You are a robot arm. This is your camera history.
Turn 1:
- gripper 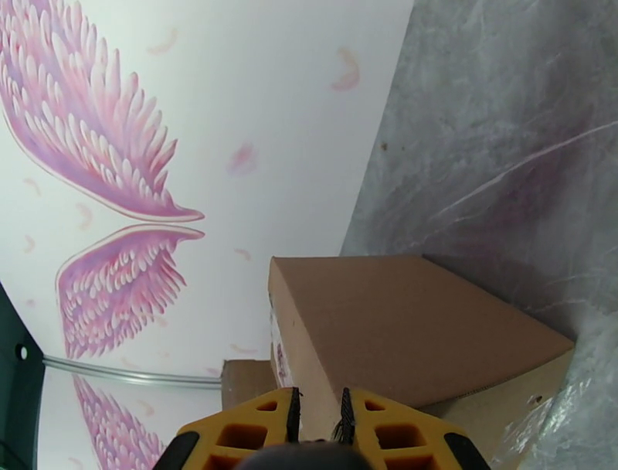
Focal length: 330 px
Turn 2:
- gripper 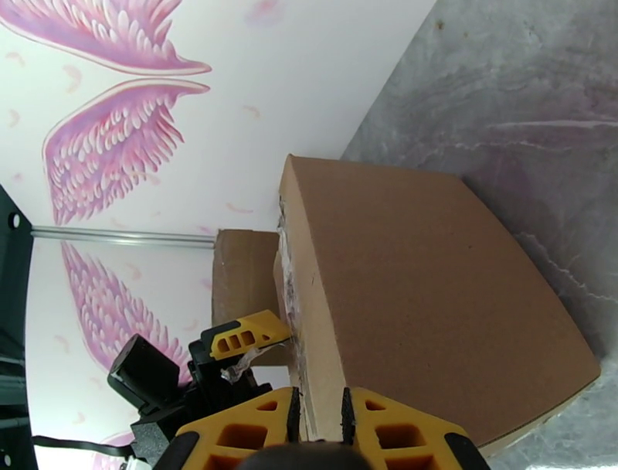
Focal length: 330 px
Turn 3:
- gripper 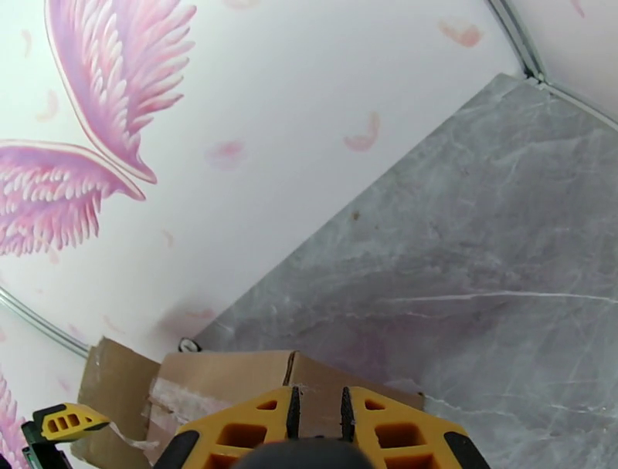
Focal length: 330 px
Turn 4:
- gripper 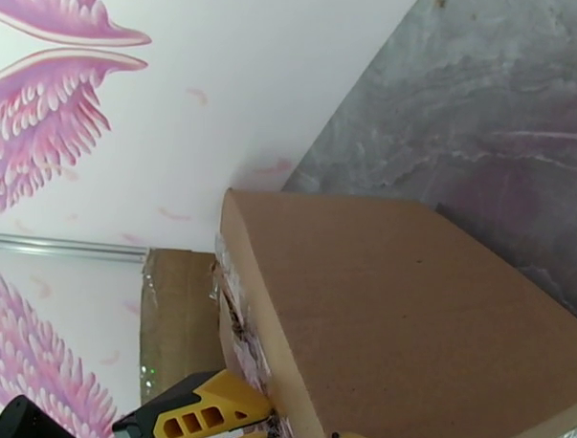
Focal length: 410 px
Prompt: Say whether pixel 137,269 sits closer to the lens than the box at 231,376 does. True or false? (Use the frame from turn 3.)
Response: false

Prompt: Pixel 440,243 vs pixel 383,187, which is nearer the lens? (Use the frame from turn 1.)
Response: pixel 440,243

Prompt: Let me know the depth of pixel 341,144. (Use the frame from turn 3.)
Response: 47.0 centimeters

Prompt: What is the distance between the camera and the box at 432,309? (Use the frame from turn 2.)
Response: 14.6 centimeters

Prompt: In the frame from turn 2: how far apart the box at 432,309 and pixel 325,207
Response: 9.0 centimeters

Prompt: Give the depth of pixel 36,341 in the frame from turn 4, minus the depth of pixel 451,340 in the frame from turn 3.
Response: 49.2 centimeters

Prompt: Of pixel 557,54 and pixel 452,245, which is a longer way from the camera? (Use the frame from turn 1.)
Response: pixel 452,245

